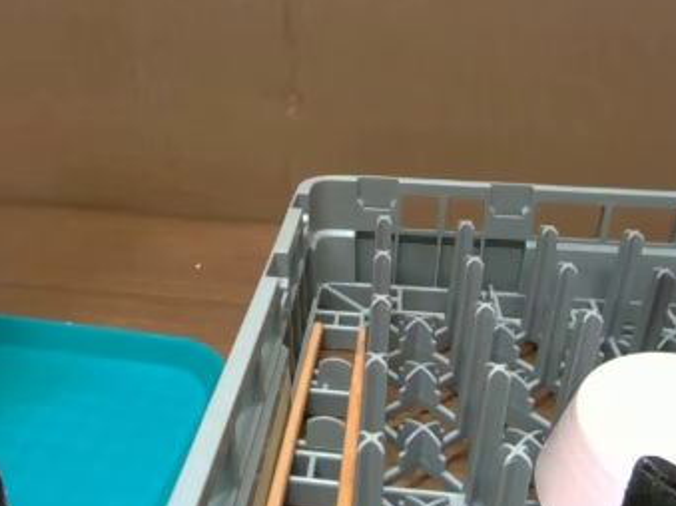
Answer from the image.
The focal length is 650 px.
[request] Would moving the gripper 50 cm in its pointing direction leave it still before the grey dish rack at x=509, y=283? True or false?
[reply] false
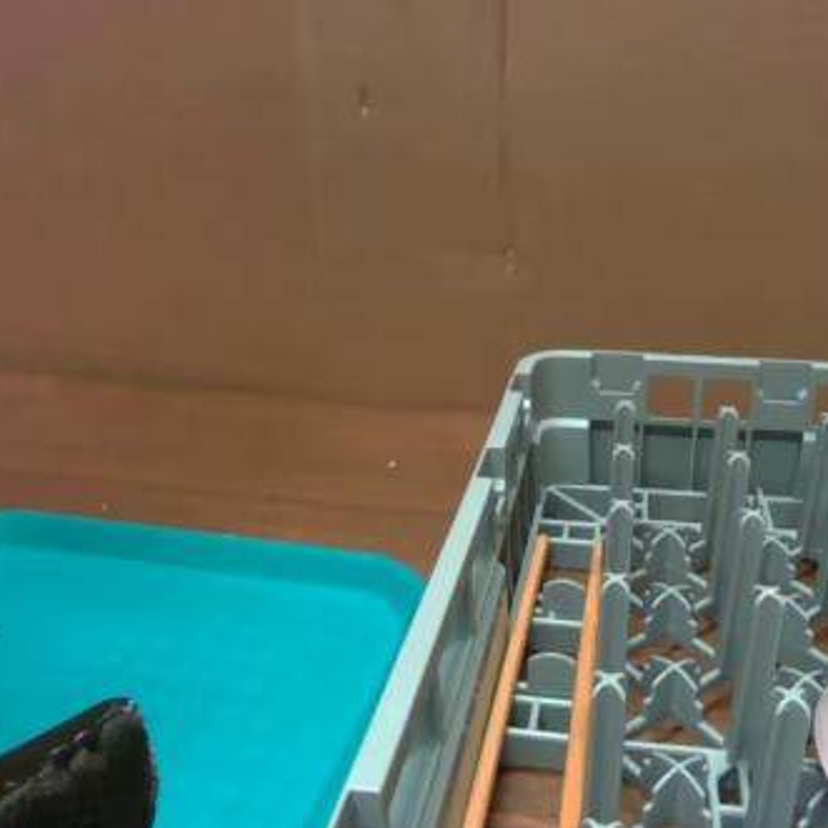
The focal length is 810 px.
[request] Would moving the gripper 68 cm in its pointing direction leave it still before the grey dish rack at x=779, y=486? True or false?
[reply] false
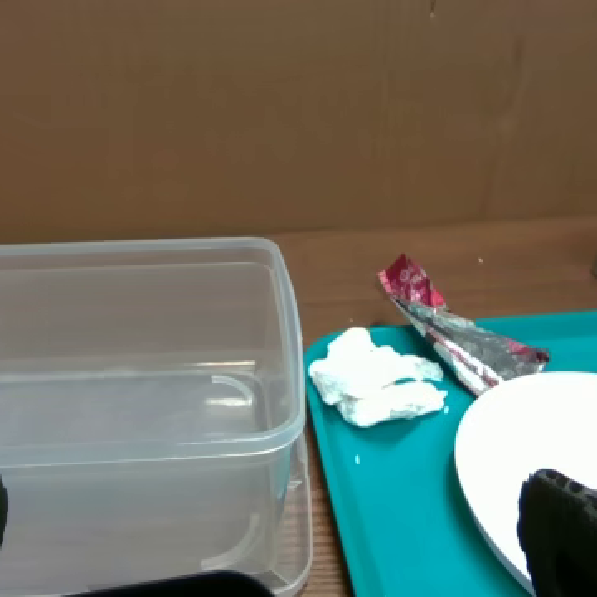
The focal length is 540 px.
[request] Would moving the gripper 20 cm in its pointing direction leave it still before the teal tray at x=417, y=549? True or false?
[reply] false
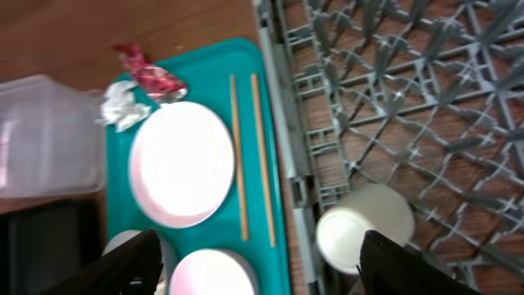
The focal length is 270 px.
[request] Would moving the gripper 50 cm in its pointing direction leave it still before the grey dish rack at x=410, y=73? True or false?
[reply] false
